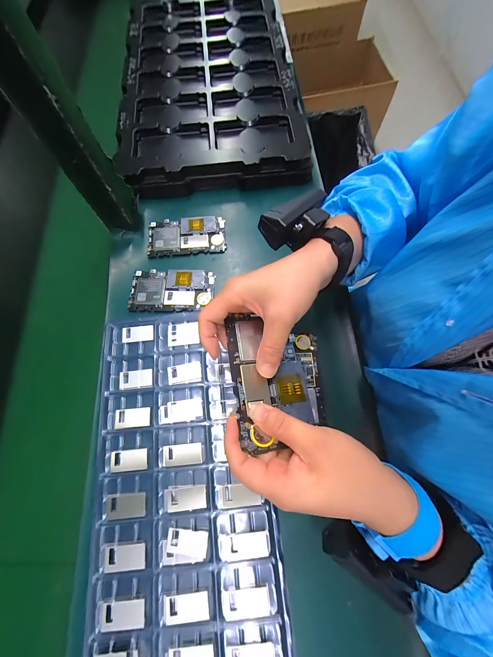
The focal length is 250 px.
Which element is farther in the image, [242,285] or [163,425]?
[163,425]

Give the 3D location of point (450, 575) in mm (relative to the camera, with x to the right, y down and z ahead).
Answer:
(135, 164, 175)

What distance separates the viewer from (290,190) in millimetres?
428

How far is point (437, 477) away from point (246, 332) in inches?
7.36

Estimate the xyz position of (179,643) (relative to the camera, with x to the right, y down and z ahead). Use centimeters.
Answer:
(-6.8, 30.8, 24.2)

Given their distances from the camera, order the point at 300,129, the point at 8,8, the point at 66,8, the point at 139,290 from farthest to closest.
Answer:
the point at 66,8
the point at 300,129
the point at 139,290
the point at 8,8

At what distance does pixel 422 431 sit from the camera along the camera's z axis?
211mm

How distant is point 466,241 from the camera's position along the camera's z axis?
187 mm

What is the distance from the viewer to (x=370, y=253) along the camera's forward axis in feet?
0.810

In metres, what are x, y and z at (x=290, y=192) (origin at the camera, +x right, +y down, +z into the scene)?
(0.072, -0.234, 0.428)

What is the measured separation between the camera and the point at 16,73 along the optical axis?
0.660 ft

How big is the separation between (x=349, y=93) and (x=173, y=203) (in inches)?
35.76

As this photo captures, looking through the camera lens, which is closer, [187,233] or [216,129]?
[187,233]

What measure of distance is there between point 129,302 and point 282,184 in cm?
31.7

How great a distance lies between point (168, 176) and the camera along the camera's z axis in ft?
1.287

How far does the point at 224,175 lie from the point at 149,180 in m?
0.123

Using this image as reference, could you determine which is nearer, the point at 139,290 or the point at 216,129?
the point at 139,290

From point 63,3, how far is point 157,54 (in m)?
0.596

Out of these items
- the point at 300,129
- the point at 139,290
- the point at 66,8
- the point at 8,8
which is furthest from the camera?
the point at 66,8

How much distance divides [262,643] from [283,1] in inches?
53.98

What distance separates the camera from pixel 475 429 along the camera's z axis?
7.06 inches

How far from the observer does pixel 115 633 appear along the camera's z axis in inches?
9.50

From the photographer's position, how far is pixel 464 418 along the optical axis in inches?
7.25
